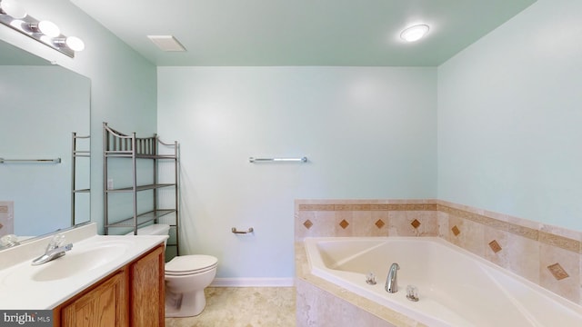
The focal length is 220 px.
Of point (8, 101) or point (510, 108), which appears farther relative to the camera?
point (510, 108)

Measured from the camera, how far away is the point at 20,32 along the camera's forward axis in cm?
115

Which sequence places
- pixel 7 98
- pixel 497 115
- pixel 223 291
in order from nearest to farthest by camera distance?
pixel 7 98, pixel 497 115, pixel 223 291

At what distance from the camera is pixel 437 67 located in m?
2.25

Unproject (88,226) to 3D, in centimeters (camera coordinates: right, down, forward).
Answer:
(-140, 44, 150)

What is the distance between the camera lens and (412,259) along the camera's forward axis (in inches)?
84.0

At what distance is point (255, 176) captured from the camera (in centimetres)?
228

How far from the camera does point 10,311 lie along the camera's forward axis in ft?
2.52

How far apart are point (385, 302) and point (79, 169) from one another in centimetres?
206

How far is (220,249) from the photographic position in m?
2.28

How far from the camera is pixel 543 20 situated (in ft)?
4.32

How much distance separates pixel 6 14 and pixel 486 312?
3337mm

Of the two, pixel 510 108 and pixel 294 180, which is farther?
pixel 294 180

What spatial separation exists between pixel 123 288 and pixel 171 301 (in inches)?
35.1

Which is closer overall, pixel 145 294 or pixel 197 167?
pixel 145 294

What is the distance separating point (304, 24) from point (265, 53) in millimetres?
520

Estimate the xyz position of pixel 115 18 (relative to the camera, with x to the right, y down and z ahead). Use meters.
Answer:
(-1.23, -1.02, 1.53)

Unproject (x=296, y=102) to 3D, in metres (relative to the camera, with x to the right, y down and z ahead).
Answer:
(0.05, -0.64, 2.27)

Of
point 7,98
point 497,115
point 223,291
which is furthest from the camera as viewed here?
point 223,291

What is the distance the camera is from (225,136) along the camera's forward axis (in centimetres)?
227

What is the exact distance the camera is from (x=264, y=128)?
2.27 m

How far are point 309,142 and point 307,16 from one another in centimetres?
111

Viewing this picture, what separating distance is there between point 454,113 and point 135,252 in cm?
277
